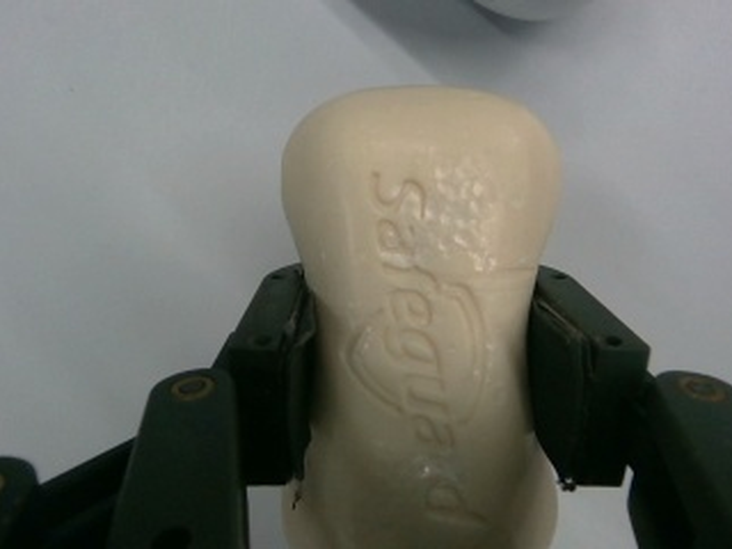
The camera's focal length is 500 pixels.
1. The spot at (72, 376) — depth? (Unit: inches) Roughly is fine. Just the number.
7
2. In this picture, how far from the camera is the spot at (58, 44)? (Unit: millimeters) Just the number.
190
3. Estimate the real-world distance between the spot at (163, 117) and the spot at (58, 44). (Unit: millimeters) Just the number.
51
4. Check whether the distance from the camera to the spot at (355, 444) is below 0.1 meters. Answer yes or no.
yes
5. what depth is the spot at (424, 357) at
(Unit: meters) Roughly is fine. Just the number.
0.07
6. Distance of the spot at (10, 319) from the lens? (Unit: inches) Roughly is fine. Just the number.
7
